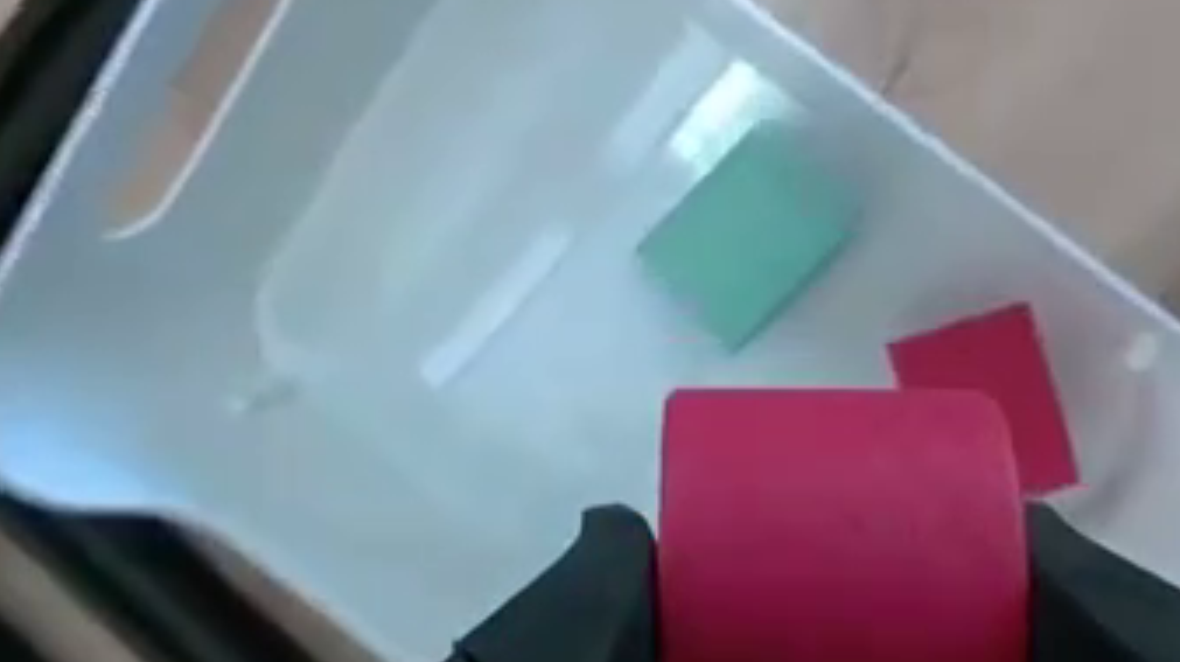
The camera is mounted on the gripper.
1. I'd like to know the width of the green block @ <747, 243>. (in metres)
I'd say 0.043 metres.
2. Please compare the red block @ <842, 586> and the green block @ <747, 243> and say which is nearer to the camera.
The red block.
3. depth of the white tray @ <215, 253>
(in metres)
0.241 metres from the camera.
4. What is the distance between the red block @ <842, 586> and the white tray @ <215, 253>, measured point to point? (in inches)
Somewhere around 7.8 inches.
